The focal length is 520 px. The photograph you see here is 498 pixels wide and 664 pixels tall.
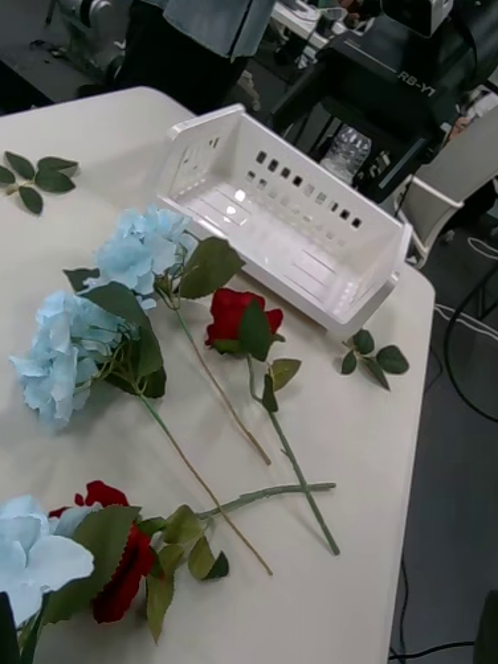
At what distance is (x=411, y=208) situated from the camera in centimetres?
186.8

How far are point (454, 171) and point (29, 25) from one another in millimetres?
2411

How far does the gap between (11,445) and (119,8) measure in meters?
2.007

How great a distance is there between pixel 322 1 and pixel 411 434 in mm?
2970

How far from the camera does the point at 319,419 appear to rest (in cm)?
61.5

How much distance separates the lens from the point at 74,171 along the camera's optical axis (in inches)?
28.87

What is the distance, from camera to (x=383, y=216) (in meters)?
0.877

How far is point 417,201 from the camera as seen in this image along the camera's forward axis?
1843 mm

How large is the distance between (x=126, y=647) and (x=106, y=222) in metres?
0.503

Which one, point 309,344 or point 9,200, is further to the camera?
point 309,344

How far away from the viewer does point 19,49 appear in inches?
88.45

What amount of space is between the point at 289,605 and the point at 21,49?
2583mm

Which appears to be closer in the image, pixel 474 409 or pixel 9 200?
pixel 9 200

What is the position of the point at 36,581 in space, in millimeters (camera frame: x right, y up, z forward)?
(-102, -120, 243)

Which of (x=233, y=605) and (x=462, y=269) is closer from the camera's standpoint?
(x=233, y=605)

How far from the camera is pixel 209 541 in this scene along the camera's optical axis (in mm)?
438

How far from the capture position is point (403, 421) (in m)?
0.692

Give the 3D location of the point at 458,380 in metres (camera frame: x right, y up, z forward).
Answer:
(0.957, -0.223, 2.356)

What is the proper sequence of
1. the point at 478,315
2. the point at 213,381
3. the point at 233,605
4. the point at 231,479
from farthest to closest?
the point at 478,315
the point at 213,381
the point at 231,479
the point at 233,605

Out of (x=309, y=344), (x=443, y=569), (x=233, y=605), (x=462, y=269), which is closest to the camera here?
(x=233, y=605)

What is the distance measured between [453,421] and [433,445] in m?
0.227

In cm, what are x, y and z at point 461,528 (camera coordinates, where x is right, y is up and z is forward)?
(70.3, -65.2, 168.4)

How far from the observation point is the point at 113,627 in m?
0.358
